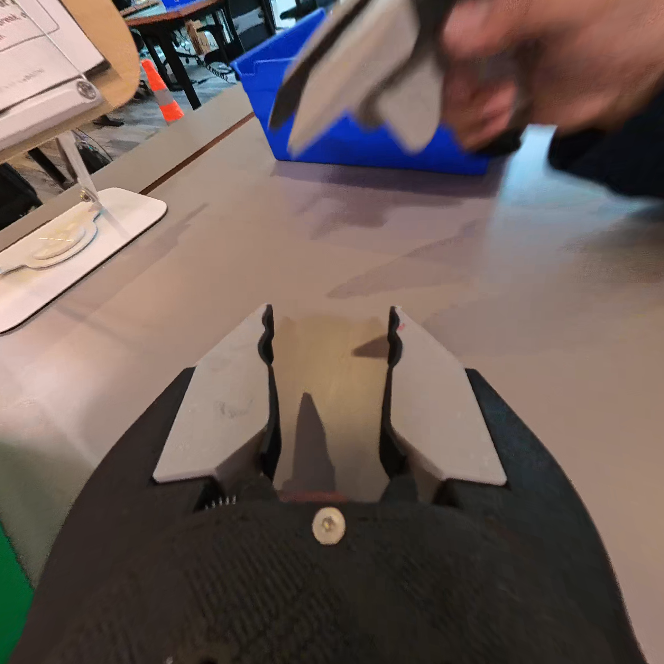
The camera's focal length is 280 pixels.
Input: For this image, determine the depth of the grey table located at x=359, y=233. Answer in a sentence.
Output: From the viewpoint of this photo, the grey table located at x=359, y=233 is 26.6 cm away.
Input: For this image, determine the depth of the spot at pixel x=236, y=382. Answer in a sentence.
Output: From the viewpoint of this photo, the spot at pixel x=236, y=382 is 8.6 cm away.
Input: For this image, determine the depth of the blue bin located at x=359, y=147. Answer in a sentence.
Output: From the viewpoint of this photo, the blue bin located at x=359, y=147 is 31.3 cm away.
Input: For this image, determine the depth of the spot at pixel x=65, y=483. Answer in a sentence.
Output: From the viewpoint of this photo, the spot at pixel x=65, y=483 is 17.7 cm away.
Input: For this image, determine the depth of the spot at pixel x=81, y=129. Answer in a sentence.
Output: From the viewpoint of this photo, the spot at pixel x=81, y=129 is 330.9 cm away.
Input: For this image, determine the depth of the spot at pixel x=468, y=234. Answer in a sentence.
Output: From the viewpoint of this photo, the spot at pixel x=468, y=234 is 24.2 cm away.
